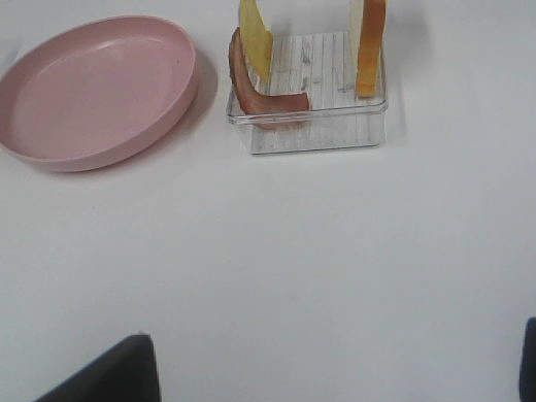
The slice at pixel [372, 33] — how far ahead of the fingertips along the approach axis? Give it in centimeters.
35.6 centimeters
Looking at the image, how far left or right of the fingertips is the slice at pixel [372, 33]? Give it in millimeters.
right 42 millimeters
